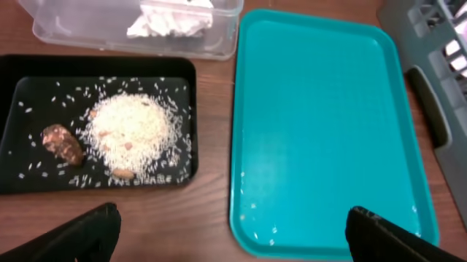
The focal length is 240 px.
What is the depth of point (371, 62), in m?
0.445
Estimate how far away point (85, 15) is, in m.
0.324
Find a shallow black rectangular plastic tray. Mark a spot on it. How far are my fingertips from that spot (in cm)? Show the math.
Where the fingertips would meet: at (231, 215), depth ~ 9.5 cm
Shallow black rectangular plastic tray: at (31, 73), depth ~ 33.6 cm
Forward = object depth - fingertip depth = 33.6 - 9.5 = 24.1 cm
Right of the fingertips ~ -29.0 cm
Down from the fingertips ~ -11.8 cm
Total distance = sqrt(forward**2 + right**2 + down**2) = sqrt(24.1**2 + (-29.0)**2 + (-11.8)**2) = 39.5 cm
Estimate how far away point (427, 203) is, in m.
0.346
